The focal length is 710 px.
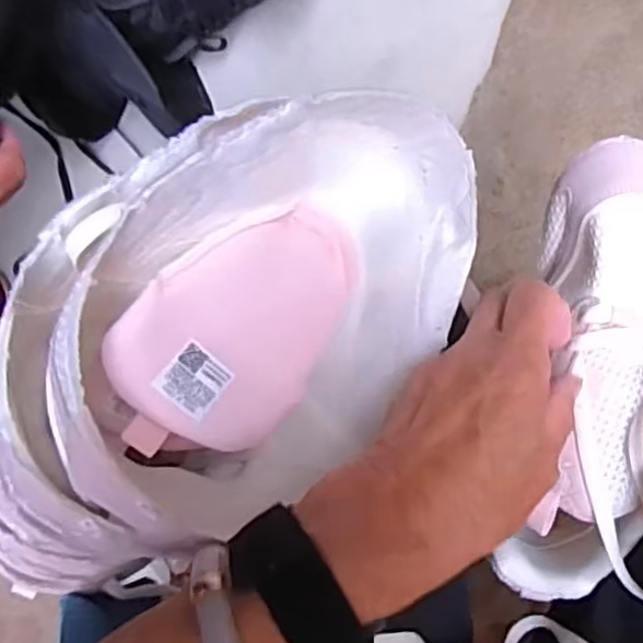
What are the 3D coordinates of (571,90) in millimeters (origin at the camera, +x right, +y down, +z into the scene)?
(257, -235, 666)

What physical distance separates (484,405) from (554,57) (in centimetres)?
53.6

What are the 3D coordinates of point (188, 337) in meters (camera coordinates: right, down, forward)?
(-0.051, 0.005, 0.312)

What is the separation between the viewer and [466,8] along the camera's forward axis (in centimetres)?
68.9

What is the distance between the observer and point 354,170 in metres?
0.320

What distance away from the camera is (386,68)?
705mm

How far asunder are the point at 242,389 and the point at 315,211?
0.085m

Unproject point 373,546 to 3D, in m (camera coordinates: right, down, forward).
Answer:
(0.020, 0.073, 0.238)

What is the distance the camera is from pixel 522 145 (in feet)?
2.206

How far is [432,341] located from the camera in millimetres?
319

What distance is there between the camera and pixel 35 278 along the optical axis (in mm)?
300

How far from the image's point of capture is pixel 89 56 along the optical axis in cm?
64.1

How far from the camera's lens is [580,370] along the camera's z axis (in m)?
0.316

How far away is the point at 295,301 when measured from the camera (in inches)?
12.85

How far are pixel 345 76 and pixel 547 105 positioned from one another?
0.209 metres
